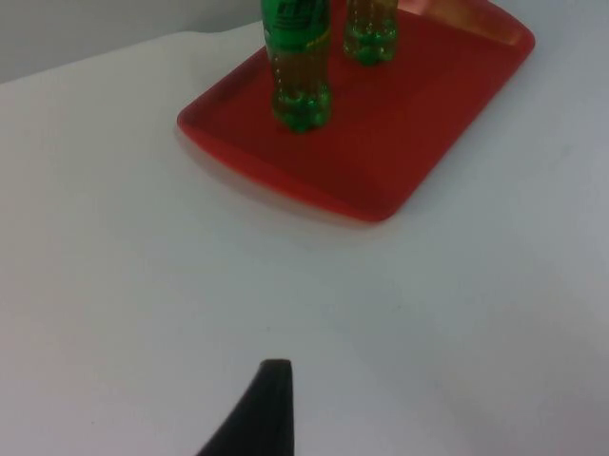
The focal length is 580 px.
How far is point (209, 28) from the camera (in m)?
0.750
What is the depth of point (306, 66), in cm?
54.1
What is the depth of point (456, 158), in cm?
57.0
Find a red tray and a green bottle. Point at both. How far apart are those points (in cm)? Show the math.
Red tray: pixel (401, 111), depth ≈ 61.3 cm
Green bottle: pixel (297, 24), depth ≈ 50.0 cm
Difference across the image ≈ 11.7 cm
Depth difference = 61.3 - 50.0 = 11.3 cm
Total distance = √(difference across the image² + depth difference²) = √(11.7² + 11.3²) = 16.3 cm
